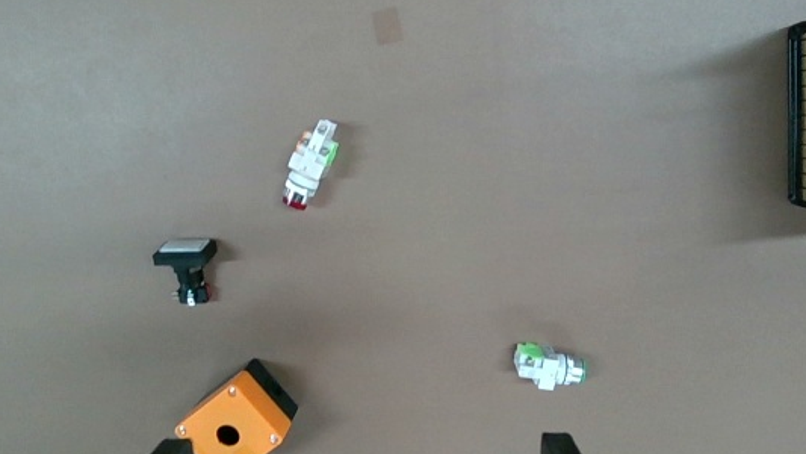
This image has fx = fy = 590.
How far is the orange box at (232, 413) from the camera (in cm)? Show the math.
Physical size ≈ 7.3 cm
Opposite edges: (214, 393), (265, 452)
Apparent size = sqrt((265 - 214)^2 + (452 - 393)^2) = 78 px
Distance from the camera = focal length * physical size / apparent size = 590 * 7.3 / 78 = 55.2 cm
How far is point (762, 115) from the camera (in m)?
0.514
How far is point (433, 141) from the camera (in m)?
0.536
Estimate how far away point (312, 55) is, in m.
0.528
